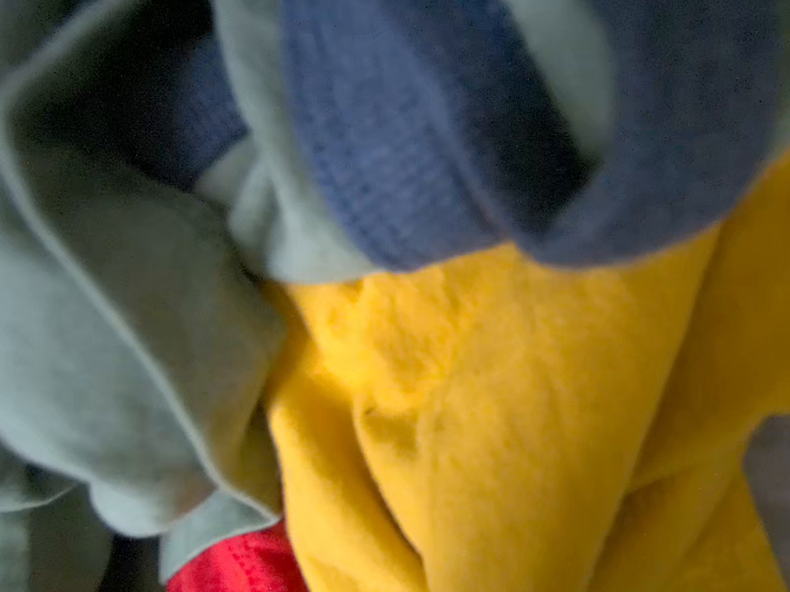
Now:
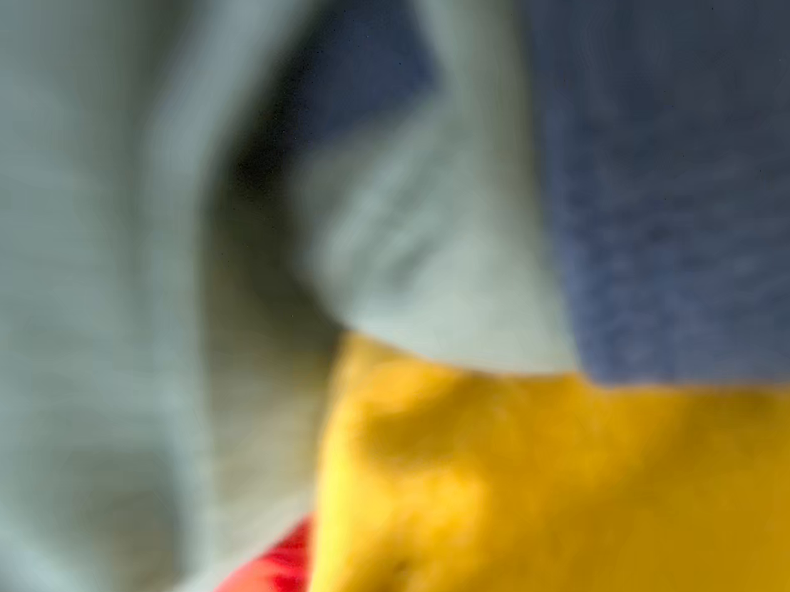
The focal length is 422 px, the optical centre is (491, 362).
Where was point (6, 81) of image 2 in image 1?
out of view
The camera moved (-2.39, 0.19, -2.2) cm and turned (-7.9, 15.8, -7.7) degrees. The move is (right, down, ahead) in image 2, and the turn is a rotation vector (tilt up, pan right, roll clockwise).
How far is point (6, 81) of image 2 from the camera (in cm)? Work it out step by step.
Same point in image 1: out of view, so can't triangulate
Depth by eye ≈ 4.4 cm
